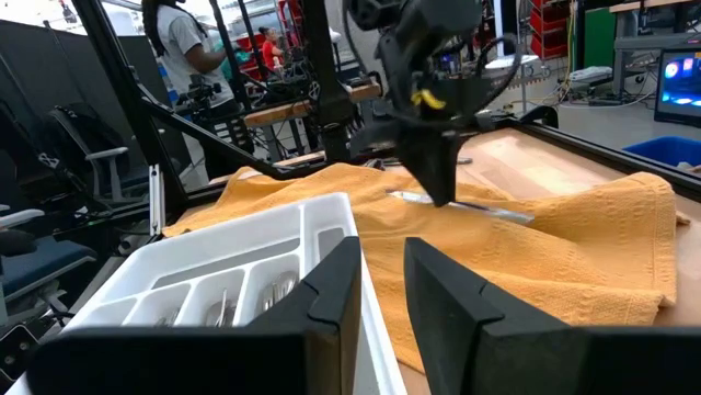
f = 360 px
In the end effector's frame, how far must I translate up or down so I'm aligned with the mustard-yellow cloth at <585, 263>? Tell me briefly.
Move the gripper 0.115 meters down.
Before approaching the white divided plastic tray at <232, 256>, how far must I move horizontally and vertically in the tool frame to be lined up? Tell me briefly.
Go 0.174 meters to the left and 0.198 meters down.
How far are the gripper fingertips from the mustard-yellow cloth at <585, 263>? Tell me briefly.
Something like 0.299 meters.
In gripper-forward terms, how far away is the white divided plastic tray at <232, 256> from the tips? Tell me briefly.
About 0.342 meters, forward only.
